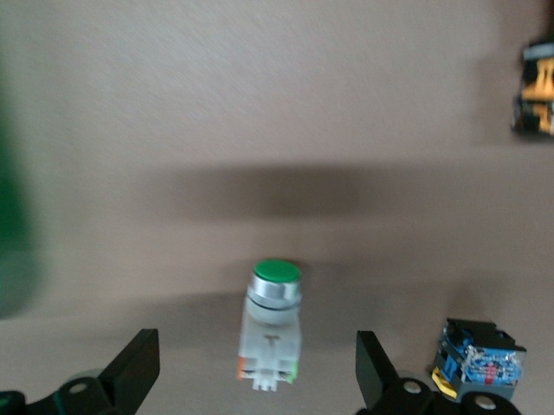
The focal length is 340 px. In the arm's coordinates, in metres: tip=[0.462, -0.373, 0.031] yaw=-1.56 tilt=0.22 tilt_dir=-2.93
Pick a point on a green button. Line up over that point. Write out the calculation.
Green button: at (272, 334)
Where the gripper would land: (258, 325)
Error right in the image: about 0.007 m
Error up in the image: about -0.004 m
Image right, in the arm's axes = (cos(yaw), sin(yaw)) = (cos(-1.56), sin(-1.56)) = (0.011, -1.000)
Image up, in the arm's axes = (-sin(yaw), cos(yaw)) = (1.000, 0.011)
Move = error right * image right + error up * image up = 0.007 * (0.011, -1.000) + (-0.004) * (1.000, 0.011) = (-0.004, -0.007) m
New position = tip + move = (0.462, -0.373) + (-0.004, -0.007) = (0.458, -0.380) m
Length of the move = sqrt((-0.004)^2 + (-0.007)^2) = 0.008 m
Lined up before moving (within 0.02 m)? 0.008 < 0.02, so yes
